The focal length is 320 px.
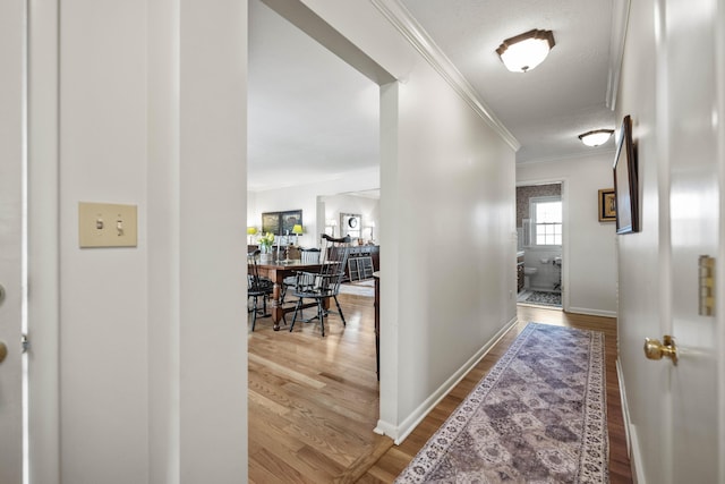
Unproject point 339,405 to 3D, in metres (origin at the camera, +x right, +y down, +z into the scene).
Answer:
(-0.16, 1.13, 2.21)

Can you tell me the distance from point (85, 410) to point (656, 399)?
1757 millimetres

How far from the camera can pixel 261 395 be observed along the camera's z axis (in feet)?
7.66

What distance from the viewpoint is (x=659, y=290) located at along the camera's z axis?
104 centimetres

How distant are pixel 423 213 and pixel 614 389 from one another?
2.02 m

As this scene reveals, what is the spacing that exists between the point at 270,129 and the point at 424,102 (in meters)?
2.49

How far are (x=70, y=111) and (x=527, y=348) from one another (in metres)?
3.80

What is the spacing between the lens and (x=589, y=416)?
2061mm

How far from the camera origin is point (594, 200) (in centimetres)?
484

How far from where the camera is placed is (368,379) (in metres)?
2.62

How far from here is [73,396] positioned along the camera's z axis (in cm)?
81

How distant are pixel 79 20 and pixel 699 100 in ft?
4.54

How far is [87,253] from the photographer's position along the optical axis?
32.5 inches

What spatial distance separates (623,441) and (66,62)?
9.54ft

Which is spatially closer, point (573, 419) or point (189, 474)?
point (189, 474)

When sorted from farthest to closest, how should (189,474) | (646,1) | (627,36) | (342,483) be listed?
(627,36)
(342,483)
(646,1)
(189,474)

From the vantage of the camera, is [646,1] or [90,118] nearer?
[90,118]

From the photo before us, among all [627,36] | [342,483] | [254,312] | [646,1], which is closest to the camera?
[646,1]

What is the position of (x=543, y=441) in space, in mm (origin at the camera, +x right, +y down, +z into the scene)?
(1024, 1129, 1816)

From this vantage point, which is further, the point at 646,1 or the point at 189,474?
the point at 646,1

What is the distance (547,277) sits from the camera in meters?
7.26

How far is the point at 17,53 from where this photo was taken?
724 millimetres

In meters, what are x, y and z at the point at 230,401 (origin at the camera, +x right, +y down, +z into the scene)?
(-0.43, 0.52, 1.05)
